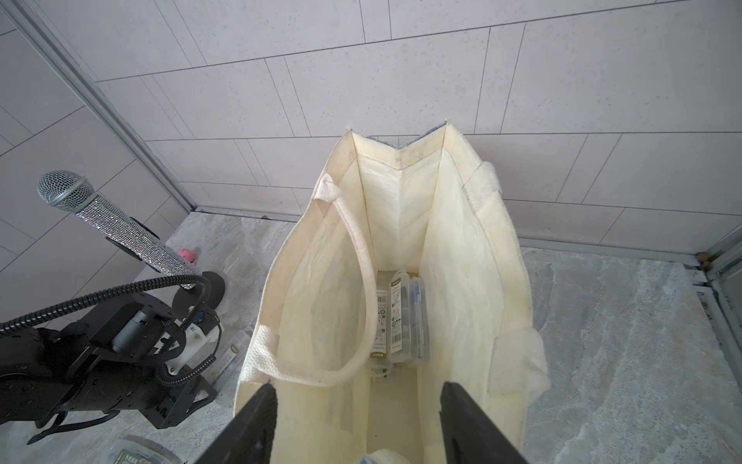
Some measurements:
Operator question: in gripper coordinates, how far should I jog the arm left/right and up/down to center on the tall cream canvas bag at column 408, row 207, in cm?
right by 6.2 cm; down by 2.7 cm

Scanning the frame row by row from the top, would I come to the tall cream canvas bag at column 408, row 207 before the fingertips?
yes

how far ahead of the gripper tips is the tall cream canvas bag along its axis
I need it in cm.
27.6 cm

